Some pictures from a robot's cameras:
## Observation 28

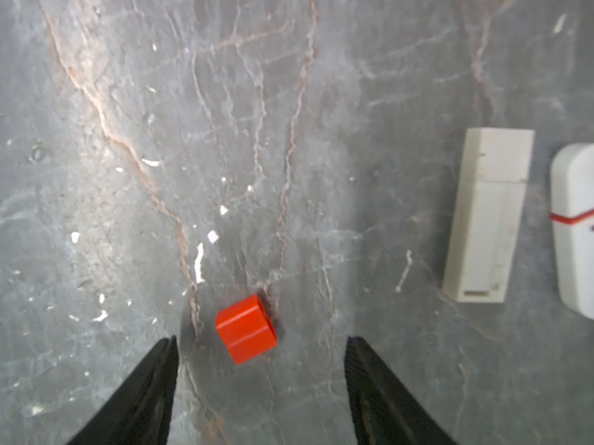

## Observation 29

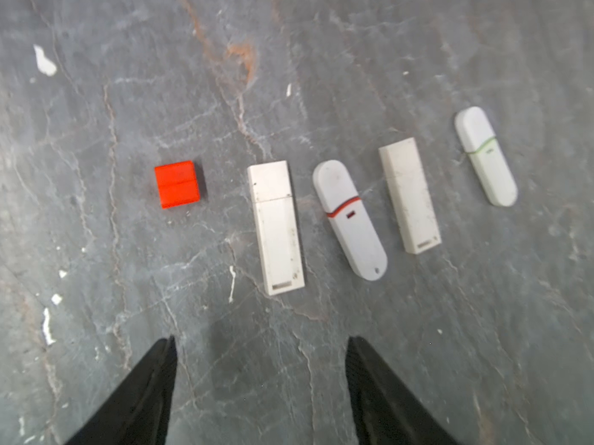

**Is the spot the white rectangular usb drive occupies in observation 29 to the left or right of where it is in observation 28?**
left

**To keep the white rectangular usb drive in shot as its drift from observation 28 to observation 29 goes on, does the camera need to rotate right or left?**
left

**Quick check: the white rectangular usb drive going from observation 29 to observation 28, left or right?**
right

